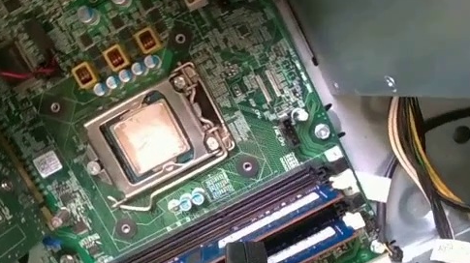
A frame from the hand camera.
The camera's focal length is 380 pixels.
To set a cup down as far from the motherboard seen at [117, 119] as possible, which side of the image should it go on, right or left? right
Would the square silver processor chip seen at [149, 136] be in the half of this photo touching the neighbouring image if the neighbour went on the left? yes
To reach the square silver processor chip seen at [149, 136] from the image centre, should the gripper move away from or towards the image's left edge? towards
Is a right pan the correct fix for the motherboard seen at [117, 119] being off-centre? no
